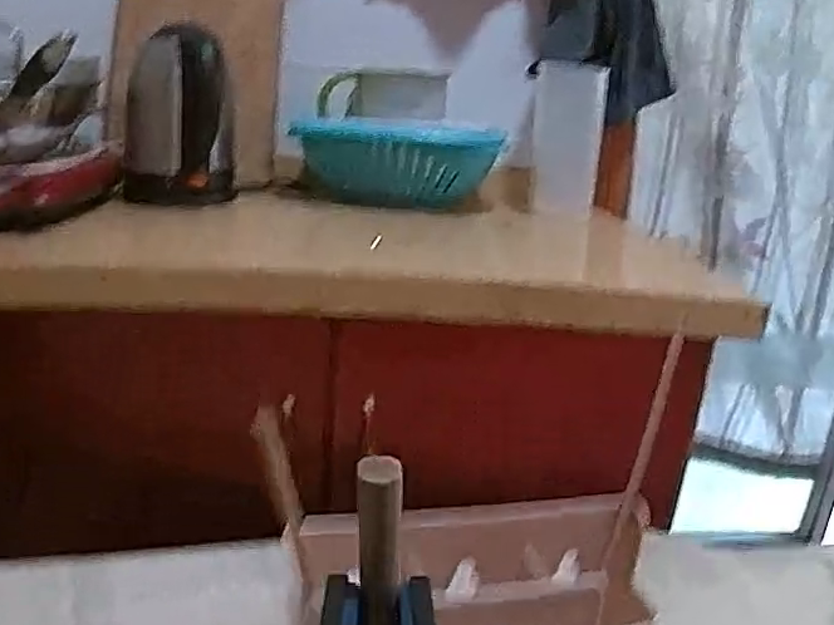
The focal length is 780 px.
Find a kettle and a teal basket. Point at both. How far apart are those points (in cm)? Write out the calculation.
Kettle: pixel (181, 102), depth: about 84.0 cm
Teal basket: pixel (363, 158), depth: about 90.6 cm
Difference across the image: about 22.1 cm
Depth difference = 90.6 - 84.0 = 6.6 cm
Total distance = sqrt(difference across the image^2 + depth difference^2) = sqrt(22.1^2 + 6.6^2) = 23.1 cm
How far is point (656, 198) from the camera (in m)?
1.39
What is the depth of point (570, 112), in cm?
91.1
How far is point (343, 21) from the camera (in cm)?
106.3
